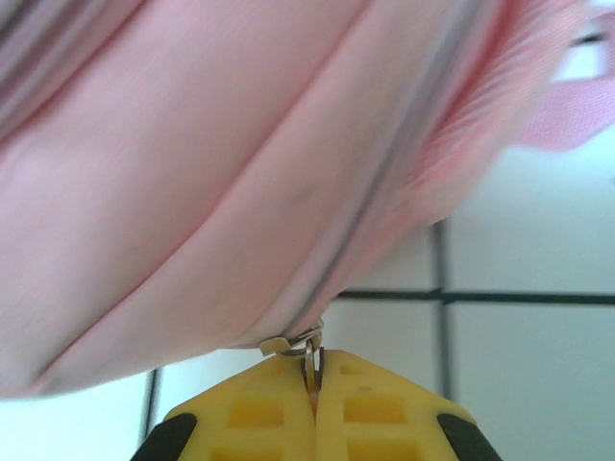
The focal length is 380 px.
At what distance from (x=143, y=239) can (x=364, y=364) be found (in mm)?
53

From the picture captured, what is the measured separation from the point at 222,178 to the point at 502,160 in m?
0.11

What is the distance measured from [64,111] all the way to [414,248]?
10.8 cm

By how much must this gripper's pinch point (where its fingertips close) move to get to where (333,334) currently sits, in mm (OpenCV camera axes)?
(7, 0, 36)

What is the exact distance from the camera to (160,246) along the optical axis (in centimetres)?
7.9

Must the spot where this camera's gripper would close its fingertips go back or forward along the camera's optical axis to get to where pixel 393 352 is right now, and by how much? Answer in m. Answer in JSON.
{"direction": "forward", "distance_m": 0.031}

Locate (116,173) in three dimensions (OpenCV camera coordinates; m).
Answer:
(-0.038, -0.012, 0.075)

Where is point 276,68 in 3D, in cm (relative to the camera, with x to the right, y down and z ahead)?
(-0.6, -3.3, 7.5)

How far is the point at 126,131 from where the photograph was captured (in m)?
0.07

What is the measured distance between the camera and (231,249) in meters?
0.08

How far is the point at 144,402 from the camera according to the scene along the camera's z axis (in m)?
0.13

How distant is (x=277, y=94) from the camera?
77 millimetres

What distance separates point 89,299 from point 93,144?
0.104ft

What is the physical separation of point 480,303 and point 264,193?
8.6cm

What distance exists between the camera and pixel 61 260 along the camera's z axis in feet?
0.25

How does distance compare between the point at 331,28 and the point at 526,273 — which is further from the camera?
the point at 526,273

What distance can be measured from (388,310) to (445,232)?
1.34 inches

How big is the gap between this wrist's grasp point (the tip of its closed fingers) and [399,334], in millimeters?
43

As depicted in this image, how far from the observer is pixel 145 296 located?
79mm

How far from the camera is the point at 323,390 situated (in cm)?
7.0

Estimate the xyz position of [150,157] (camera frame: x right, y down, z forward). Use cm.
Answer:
(-3.1, -1.5, 7.5)

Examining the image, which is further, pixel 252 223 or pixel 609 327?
pixel 609 327

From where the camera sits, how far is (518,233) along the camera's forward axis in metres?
0.13

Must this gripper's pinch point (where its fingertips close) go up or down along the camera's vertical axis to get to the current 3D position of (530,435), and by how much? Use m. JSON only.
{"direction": "down", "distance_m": 0.025}

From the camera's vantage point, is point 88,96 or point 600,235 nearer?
point 88,96
